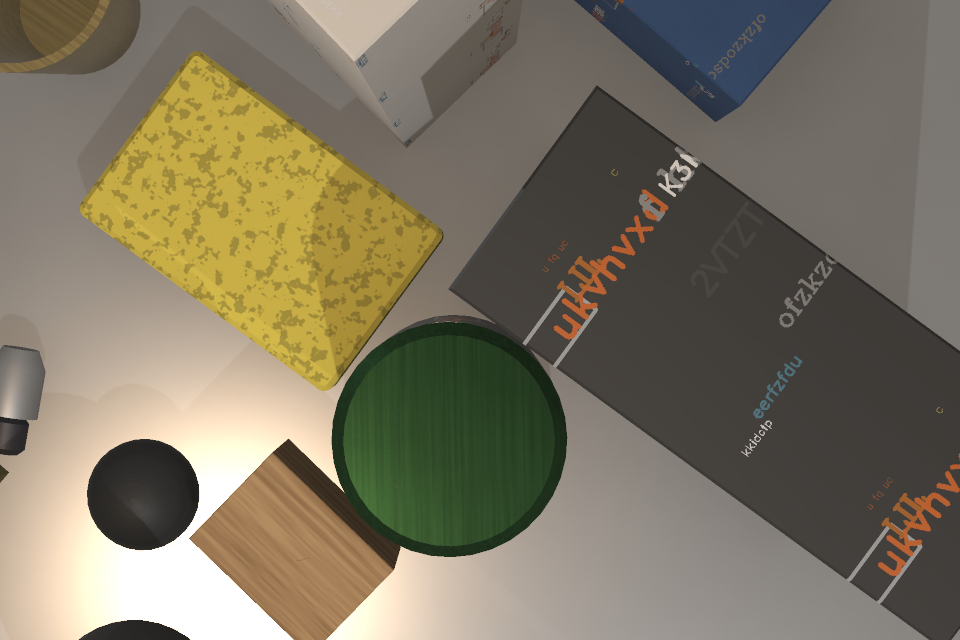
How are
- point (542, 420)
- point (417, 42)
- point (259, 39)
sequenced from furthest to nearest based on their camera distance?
point (259, 39), point (542, 420), point (417, 42)

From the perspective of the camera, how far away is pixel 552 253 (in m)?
0.484

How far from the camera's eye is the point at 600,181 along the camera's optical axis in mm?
484

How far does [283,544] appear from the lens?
2.146 ft

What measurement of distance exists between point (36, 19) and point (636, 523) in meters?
0.287

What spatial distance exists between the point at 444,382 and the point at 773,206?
0.565 ft

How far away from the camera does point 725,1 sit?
63.4cm

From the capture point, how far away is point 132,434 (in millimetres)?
709

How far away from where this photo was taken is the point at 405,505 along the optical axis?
0.599m

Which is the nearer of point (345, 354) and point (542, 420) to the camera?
point (542, 420)

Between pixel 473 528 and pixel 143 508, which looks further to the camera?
pixel 143 508

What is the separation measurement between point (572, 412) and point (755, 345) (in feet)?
0.748

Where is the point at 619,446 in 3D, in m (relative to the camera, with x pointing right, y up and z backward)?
(0.052, -0.047, -0.708)

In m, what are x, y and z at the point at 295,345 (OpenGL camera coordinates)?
(-0.066, -0.009, -0.683)

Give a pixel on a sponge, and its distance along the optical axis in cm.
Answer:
(261, 221), 68.2 cm

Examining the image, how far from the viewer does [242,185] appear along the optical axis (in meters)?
0.682

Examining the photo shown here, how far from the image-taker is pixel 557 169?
484 millimetres

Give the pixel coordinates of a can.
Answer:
(449, 437)

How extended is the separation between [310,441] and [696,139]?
18.1cm
